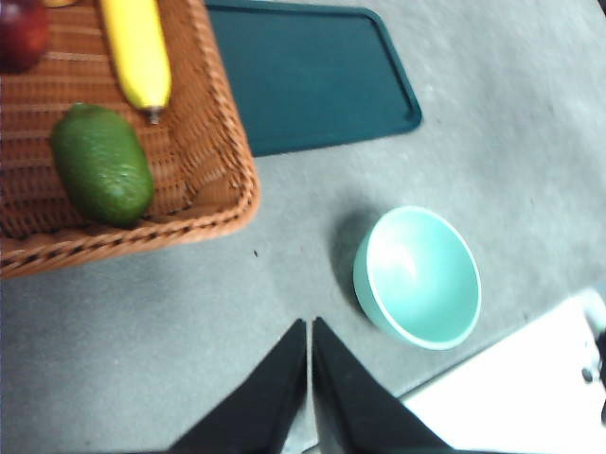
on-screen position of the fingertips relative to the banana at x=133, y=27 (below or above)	below
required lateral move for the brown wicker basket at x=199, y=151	left
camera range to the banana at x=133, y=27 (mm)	315
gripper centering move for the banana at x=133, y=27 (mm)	129 left and 97 up
